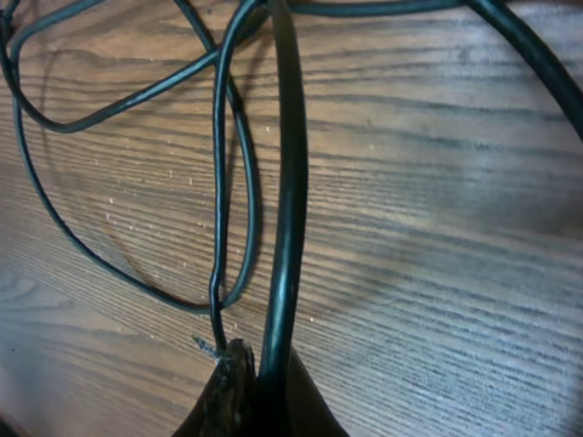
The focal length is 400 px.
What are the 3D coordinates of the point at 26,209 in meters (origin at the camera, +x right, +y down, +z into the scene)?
(-0.188, -0.006, 0.268)

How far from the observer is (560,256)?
110mm

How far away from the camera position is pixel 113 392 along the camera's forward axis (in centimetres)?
26.2

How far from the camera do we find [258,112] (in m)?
0.149

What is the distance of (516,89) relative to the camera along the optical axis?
106 millimetres

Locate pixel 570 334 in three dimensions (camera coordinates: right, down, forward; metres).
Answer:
(0.078, 0.032, 0.114)

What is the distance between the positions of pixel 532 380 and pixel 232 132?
0.132 meters

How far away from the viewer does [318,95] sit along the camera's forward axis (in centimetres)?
13.5

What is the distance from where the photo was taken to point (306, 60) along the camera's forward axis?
134 millimetres

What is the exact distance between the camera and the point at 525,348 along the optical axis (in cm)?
12.0

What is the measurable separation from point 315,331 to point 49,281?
0.217m

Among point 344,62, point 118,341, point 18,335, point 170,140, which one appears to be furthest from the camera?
point 18,335

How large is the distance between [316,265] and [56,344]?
0.249 m

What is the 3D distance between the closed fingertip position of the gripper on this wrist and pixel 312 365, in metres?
0.076

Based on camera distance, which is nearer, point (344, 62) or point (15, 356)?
point (344, 62)

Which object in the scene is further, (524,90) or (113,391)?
(113,391)

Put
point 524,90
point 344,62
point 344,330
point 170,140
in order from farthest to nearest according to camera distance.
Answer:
1. point 170,140
2. point 344,330
3. point 344,62
4. point 524,90

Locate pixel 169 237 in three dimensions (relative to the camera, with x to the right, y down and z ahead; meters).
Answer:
(-0.061, 0.009, 0.193)

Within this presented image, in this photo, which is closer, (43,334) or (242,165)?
(242,165)

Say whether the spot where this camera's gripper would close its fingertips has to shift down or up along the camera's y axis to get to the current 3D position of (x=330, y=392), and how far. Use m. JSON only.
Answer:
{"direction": "down", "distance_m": 0.037}

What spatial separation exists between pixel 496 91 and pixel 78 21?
194mm

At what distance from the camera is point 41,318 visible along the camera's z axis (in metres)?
0.295

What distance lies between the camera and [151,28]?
16.7 cm

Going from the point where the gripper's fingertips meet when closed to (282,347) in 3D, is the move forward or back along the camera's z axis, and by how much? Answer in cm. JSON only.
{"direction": "back", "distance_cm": 2.7}

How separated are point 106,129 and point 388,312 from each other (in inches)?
6.44

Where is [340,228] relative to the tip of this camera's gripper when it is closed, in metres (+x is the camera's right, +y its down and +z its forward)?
(0.023, -0.031, 0.048)

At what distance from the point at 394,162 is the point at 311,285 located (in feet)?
0.191
